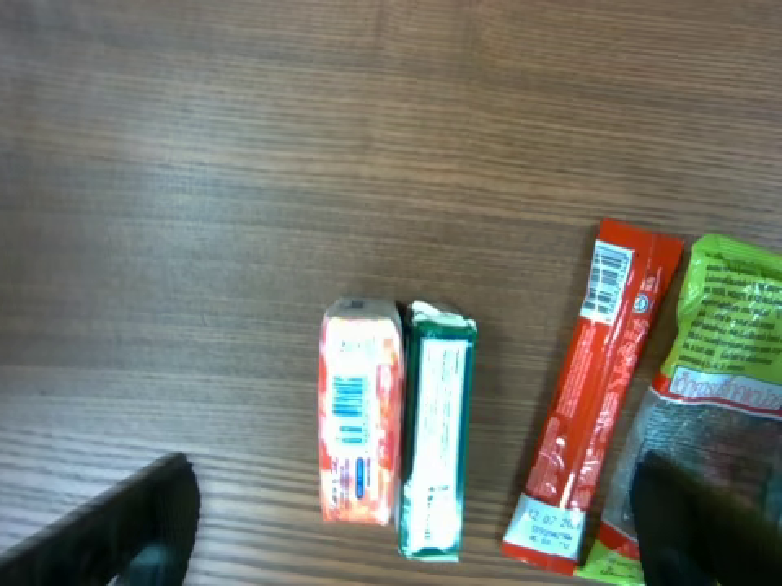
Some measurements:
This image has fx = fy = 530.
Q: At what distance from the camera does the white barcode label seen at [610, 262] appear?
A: 220mm.
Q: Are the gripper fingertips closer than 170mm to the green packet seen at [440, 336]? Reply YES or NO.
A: YES.
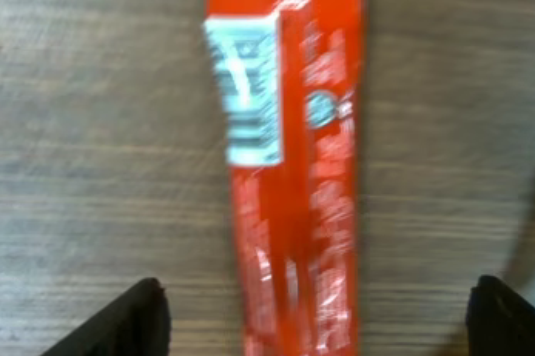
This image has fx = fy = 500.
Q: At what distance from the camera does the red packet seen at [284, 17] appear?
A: 110mm.
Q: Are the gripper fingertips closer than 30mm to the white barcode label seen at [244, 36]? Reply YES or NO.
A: NO.
